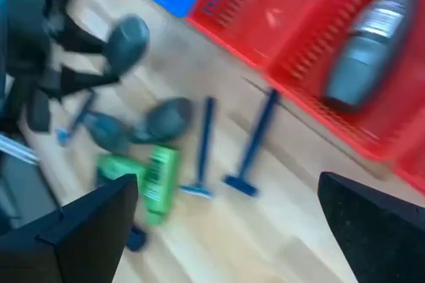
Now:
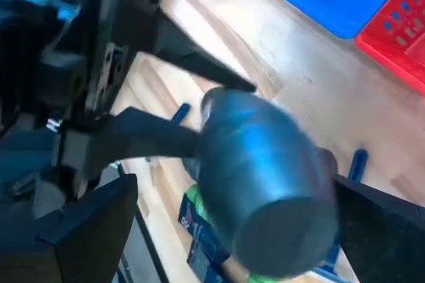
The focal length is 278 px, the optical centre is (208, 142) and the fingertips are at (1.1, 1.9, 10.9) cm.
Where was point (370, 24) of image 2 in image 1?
[195, 8]
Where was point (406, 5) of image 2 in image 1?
out of view
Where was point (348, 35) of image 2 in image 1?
[181, 14]
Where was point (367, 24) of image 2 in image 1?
[193, 8]
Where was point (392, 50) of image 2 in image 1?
[213, 26]
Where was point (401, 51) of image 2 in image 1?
[222, 28]
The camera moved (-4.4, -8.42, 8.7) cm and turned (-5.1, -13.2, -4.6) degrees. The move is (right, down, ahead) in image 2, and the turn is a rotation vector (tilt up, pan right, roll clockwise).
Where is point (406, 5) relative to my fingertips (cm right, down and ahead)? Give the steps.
Match in image 1: out of view, so can't triangulate
Depth ≈ 17.4 cm
Right of the camera ≈ 12.6 cm
Down from the camera ≈ -8.7 cm
From the fingertips = (right, down, depth) - fingertips = (12.6, -8.7, 17.4) - (1.1, 1.9, 10.9) = (11.5, -10.6, 6.5) cm
Between the fingers? no
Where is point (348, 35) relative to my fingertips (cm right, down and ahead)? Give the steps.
Match in image 1: (181, 14)
Lens distortion: small
Without the rotation = (181, 14) rotated by (5.1, 13.2, 4.6) degrees = (258, -18)
Shift in x = 258 - 348 = -90 px
Pixels from centre = 258 - 208 = 50 px
Depth = (focal length × move right - pixels from centre × move ahead) / shift = (278 × (-4.4) - 50 × 8.7) / (-90) = (-1223.2 - 435) / (-90) = -1658.2 / (-90) = 18.4 cm
Right of the camera ≈ 9.4 cm
Down from the camera ≈ -7.2 cm
From the fingertips = (right, down, depth) - fingertips = (9.4, -7.2, 18.4) - (1.1, 1.9, 10.9) = (8.3, -9.1, 7.5) cm
Between the fingers? no
